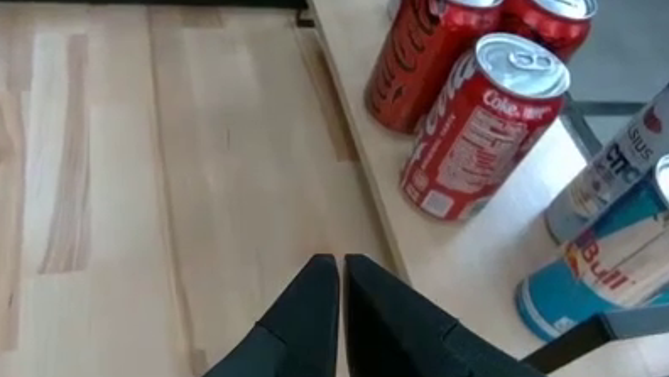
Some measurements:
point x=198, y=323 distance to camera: 354 mm
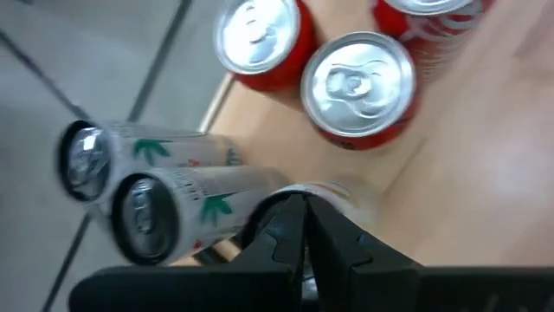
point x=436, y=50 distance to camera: 156 mm
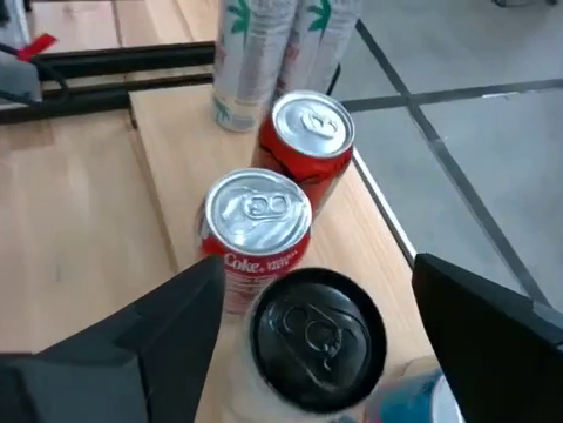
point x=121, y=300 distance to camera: 326 mm
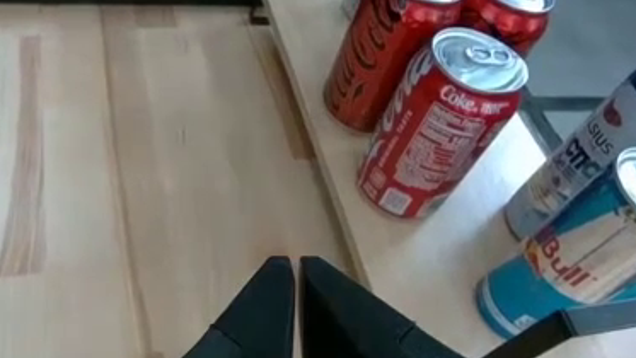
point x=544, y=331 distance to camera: 223 mm
